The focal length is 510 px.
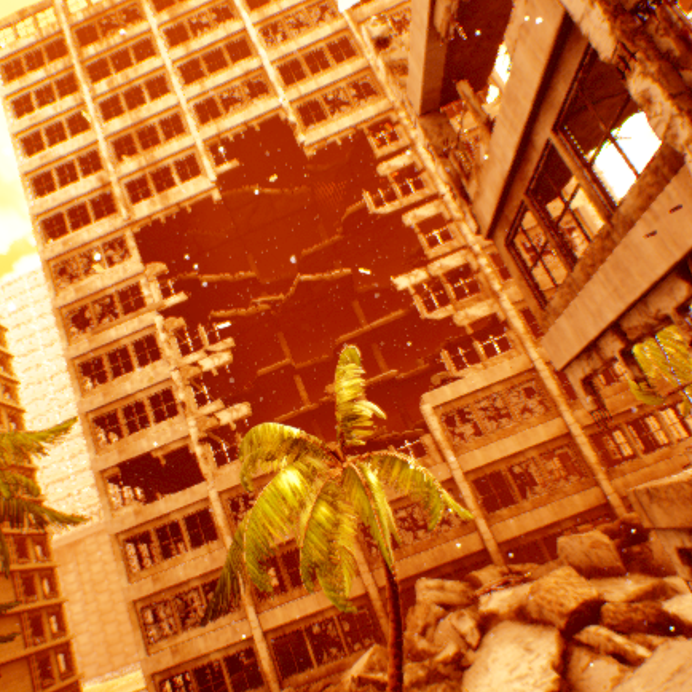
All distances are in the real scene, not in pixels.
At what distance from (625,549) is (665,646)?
1009 centimetres

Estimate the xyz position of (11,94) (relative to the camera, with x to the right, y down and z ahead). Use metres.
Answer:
(-20.16, -14.92, 30.59)

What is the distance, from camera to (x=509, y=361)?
74.6 feet

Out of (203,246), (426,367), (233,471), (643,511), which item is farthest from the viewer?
(203,246)

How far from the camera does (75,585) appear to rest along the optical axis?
203ft

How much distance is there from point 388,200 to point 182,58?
14442 millimetres

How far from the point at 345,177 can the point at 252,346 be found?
37.4 ft

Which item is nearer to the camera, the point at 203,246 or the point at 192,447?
the point at 192,447

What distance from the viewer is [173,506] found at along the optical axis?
21317 millimetres

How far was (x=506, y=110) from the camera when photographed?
8441 millimetres

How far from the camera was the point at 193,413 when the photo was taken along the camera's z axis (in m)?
22.9

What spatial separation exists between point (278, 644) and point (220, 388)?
17643 mm

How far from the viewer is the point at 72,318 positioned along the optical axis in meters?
26.4

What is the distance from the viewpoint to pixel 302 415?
28.1m

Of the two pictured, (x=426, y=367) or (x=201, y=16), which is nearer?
(x=426, y=367)

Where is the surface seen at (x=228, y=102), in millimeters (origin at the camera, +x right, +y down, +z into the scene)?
(-6607, -13126, 29168)

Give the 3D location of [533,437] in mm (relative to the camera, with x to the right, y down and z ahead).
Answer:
(7550, 3880, 21529)

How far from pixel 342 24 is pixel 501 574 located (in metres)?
28.8

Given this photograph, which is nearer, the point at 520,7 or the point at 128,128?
the point at 520,7

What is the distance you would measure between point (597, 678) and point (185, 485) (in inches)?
1012

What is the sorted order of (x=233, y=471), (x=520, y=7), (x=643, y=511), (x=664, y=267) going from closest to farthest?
(x=664, y=267)
(x=520, y=7)
(x=643, y=511)
(x=233, y=471)

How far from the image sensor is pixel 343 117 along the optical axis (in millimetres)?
28083

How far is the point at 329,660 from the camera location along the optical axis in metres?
19.0
